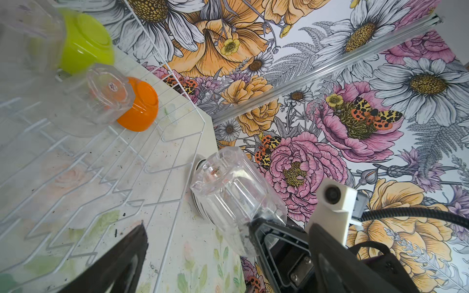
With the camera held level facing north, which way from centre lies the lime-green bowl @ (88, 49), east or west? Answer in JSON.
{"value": "west"}
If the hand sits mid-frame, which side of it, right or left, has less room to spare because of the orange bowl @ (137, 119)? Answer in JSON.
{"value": "left"}
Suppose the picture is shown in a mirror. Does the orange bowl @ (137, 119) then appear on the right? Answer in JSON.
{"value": "yes"}
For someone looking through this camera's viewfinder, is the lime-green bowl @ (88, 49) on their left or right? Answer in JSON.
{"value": "left"}
